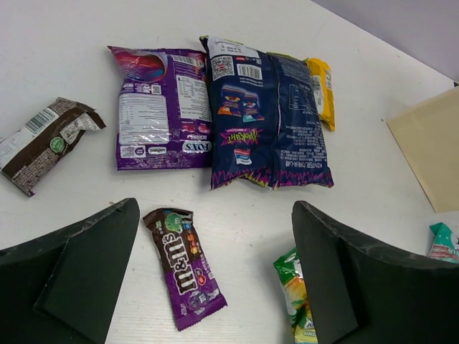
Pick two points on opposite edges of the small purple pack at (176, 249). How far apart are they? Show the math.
True span ≈ 13.9 cm
Endpoints: (160, 208), (203, 318)
Apparent span = √((203 - 160)² + (318 - 208)²) = 118 px
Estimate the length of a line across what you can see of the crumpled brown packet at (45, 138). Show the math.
True span ≈ 4.9 cm
Endpoints: (29, 121), (62, 156)
Apparent span = √((62 - 29)² + (156 - 121)²) = 48 px
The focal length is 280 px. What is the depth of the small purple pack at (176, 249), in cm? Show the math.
Depth = focal length · true span / apparent span = 280 · 13.9 / 118 = 33.0 cm
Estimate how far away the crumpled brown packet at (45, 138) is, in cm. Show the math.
Depth = focal length · true span / apparent span = 280 · 4.9 / 48 = 28.6 cm
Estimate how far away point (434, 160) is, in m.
0.506
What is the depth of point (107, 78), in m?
0.365
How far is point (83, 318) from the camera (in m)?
0.094
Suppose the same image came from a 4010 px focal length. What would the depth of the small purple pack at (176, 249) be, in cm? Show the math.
Depth = focal length · true span / apparent span = 4010 · 13.9 / 118 = 472.4 cm
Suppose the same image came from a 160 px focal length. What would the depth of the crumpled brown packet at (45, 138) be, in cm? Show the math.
Depth = focal length · true span / apparent span = 160 · 4.9 / 48 = 16.3 cm
